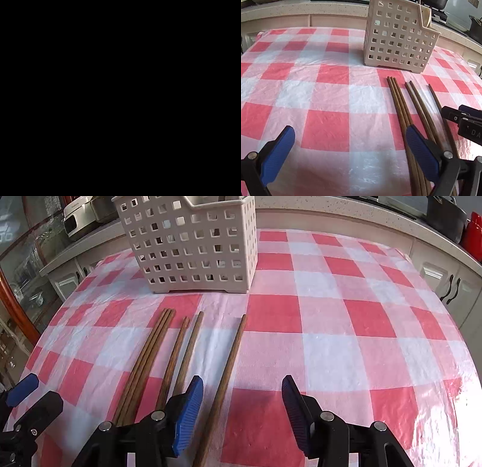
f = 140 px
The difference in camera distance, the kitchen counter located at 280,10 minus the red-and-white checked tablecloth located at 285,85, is 0.13 m.
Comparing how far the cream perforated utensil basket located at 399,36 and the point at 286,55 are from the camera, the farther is the point at 286,55.
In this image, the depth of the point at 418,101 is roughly 0.23 m.
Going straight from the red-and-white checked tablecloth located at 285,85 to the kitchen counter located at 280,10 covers 0.34 m.
